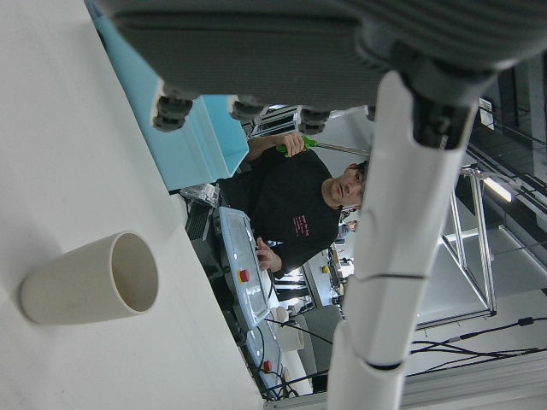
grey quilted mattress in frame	0
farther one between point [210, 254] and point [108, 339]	point [210, 254]
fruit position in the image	not in view
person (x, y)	[295, 214]
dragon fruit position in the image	not visible
